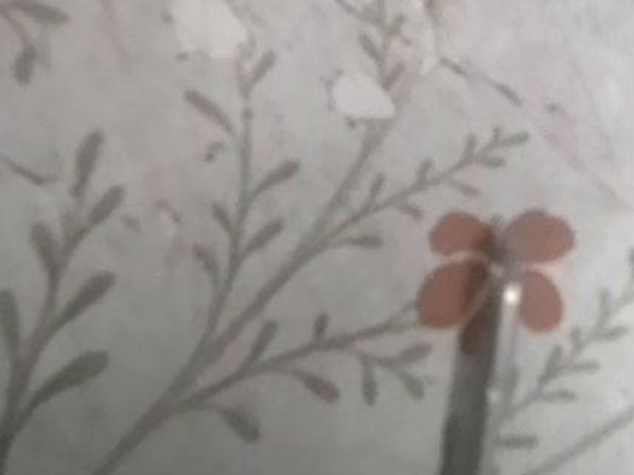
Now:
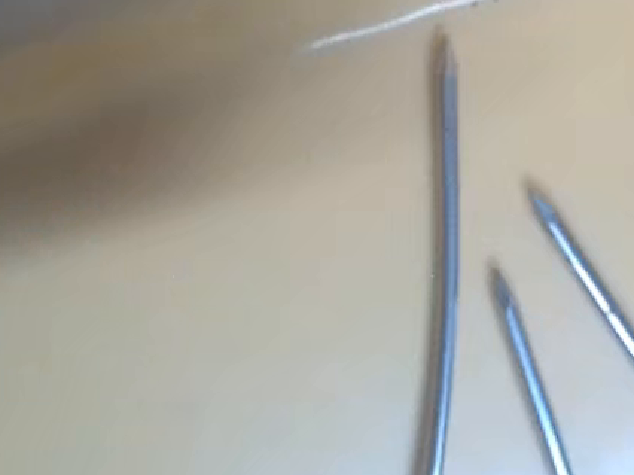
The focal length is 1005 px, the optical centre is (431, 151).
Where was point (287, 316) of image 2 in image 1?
out of view
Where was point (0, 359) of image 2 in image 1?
out of view
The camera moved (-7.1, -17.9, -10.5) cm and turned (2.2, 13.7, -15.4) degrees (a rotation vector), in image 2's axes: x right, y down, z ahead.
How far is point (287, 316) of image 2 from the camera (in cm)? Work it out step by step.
In image 1: out of view, so can't triangulate
Depth ~ 14.2 cm
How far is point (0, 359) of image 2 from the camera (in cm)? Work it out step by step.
In image 1: out of view, so can't triangulate
Depth ~ 13.3 cm
